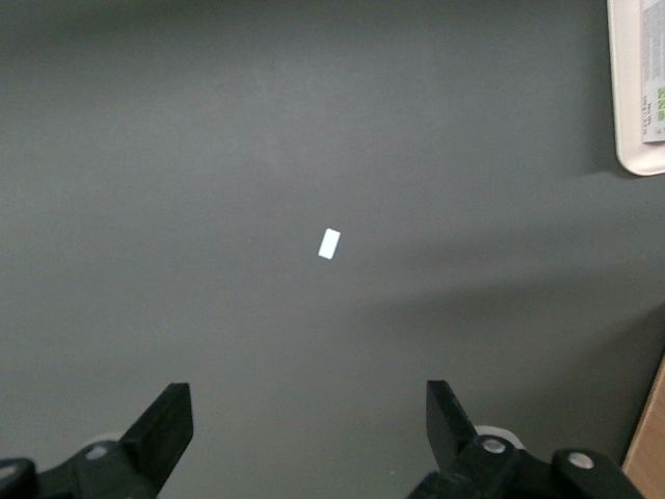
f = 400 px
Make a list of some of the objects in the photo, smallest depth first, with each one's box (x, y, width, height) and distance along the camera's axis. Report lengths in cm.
- white plastic tray: [608, 0, 57, 176], 46.3 cm
- small white rectangle: [318, 229, 23, 31], 52.3 cm

